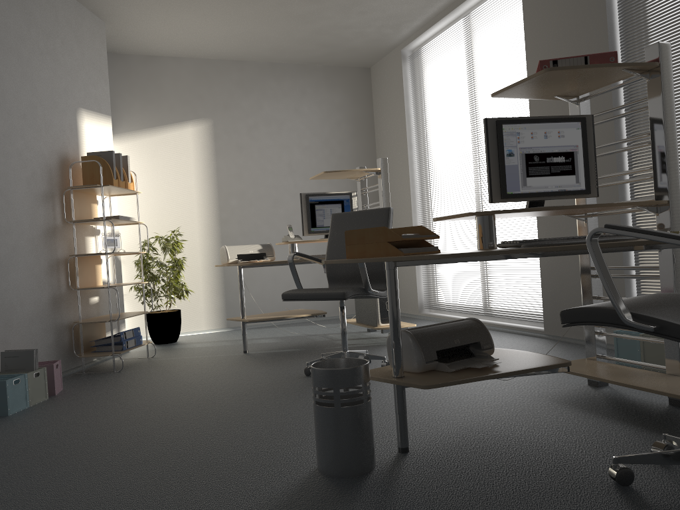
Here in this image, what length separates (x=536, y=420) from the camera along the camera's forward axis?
97.8 inches

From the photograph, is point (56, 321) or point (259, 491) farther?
point (56, 321)

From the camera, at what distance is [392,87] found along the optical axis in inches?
263

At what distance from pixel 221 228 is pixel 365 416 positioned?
4737 millimetres

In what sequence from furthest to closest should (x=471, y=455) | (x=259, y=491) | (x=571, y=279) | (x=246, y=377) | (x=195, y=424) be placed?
(x=571, y=279) → (x=246, y=377) → (x=195, y=424) → (x=471, y=455) → (x=259, y=491)

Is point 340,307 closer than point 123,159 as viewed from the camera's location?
Yes

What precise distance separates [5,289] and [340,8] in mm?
3649

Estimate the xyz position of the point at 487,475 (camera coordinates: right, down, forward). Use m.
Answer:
(0.48, 0.72, 1.92)

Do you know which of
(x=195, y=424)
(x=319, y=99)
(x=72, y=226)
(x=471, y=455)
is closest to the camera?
(x=471, y=455)

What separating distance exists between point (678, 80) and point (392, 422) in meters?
2.62

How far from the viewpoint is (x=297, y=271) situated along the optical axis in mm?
6773

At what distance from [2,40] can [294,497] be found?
364 centimetres

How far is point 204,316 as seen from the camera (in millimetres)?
6381

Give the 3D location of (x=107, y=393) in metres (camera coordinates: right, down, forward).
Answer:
(-1.42, 0.85, 3.60)

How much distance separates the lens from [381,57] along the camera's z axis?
6810 mm

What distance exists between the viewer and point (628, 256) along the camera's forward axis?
383 centimetres

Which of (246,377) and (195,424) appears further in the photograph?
(246,377)

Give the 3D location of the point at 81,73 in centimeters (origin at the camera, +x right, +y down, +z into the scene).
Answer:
(-214, -150, 486)

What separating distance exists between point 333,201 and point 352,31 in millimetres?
1943

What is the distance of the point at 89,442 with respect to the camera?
259cm

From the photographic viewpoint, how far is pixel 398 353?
7.17 feet

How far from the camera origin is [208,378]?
3863 millimetres

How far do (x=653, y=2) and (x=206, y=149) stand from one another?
443cm
